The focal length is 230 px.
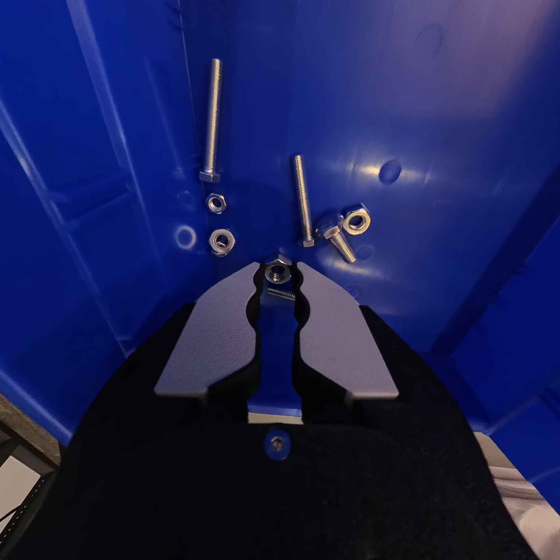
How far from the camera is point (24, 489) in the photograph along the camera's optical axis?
126.2 centimetres

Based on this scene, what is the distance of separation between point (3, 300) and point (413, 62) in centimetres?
14.4

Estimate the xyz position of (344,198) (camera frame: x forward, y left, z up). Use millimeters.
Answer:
(120, -33, 42)

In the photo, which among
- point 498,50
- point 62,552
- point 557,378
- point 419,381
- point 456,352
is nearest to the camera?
point 62,552

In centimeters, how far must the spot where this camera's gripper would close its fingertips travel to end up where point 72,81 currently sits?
10.9

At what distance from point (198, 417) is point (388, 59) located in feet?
0.457

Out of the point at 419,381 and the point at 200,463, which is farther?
the point at 419,381

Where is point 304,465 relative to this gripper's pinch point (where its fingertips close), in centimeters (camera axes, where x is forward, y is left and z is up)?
(-9.8, -0.6, -4.4)

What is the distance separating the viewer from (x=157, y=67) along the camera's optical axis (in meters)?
0.078

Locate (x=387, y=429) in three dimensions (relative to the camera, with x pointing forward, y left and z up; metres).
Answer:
(0.056, -0.026, -0.036)

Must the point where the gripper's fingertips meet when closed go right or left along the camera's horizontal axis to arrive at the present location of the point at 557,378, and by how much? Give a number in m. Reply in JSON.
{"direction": "right", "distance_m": 0.142}

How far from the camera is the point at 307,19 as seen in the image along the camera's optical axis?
8.5 cm

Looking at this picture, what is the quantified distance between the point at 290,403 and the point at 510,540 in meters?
0.124

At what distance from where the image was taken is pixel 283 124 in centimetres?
10.3

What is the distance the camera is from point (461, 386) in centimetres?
16.9

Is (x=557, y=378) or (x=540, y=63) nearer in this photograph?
(x=540, y=63)

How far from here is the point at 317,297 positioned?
0.100 m

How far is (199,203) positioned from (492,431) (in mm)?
228

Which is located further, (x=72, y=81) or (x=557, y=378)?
(x=557, y=378)

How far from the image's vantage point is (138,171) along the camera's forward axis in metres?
0.076

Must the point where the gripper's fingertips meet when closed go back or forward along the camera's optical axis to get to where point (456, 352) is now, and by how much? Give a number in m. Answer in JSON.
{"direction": "forward", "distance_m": 0.037}

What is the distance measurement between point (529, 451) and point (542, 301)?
84 mm

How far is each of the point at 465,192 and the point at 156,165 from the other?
14.0 centimetres

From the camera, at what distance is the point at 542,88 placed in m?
0.093

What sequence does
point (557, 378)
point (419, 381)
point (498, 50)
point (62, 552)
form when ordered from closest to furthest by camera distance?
point (62, 552) < point (419, 381) < point (498, 50) < point (557, 378)

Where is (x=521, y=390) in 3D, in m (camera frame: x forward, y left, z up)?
(0.136, -0.140, -0.064)

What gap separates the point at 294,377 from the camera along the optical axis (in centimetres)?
7.6
